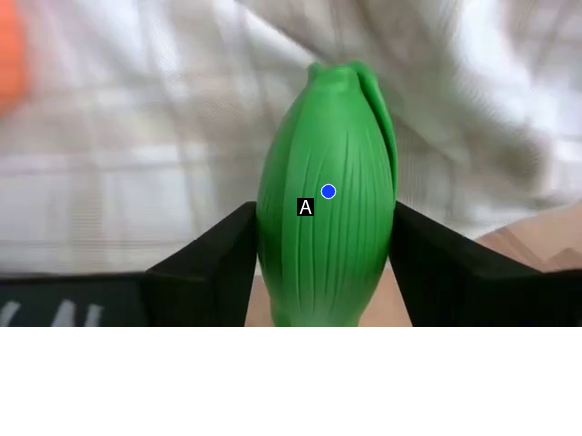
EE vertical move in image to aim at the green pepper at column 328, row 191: up
